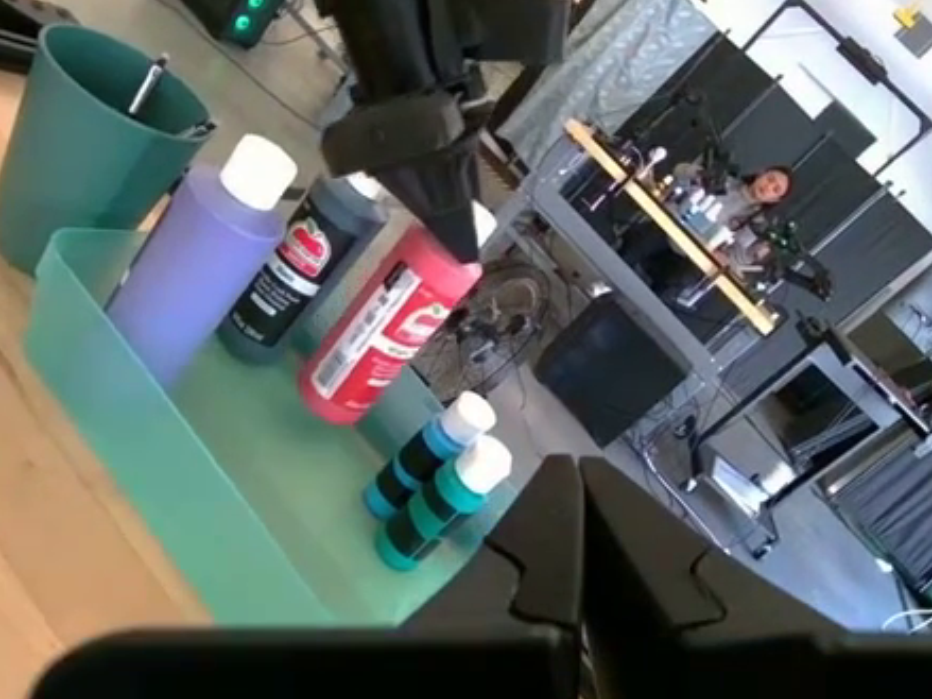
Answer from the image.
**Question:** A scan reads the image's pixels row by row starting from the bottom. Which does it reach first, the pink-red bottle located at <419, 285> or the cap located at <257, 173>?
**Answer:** the pink-red bottle

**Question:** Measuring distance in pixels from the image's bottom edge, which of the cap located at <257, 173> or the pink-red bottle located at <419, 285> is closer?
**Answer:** the pink-red bottle

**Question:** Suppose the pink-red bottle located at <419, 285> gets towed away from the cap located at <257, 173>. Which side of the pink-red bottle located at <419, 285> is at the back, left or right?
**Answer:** left

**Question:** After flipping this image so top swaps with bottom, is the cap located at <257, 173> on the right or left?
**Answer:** left

